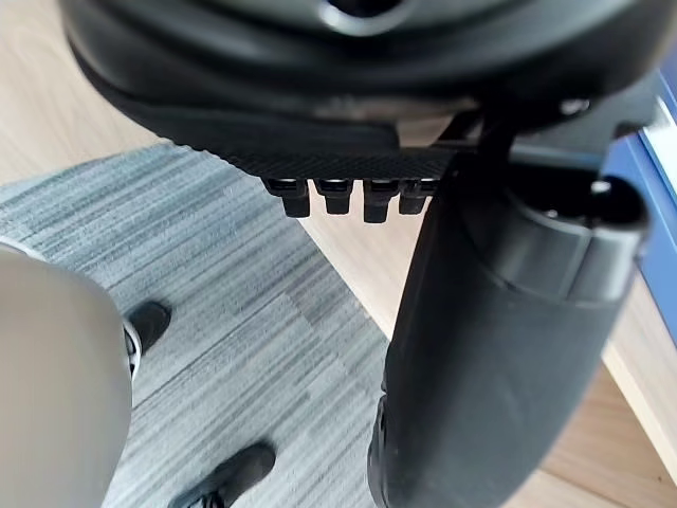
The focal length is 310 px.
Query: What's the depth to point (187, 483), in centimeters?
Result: 52.3 centimeters.
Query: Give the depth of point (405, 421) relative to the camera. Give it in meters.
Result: 0.062 meters.
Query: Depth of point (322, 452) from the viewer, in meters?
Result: 0.614 meters.
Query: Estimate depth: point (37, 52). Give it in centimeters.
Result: 27.1 centimeters.
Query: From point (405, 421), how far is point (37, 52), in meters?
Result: 0.423 meters.
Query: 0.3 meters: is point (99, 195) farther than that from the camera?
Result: Yes.
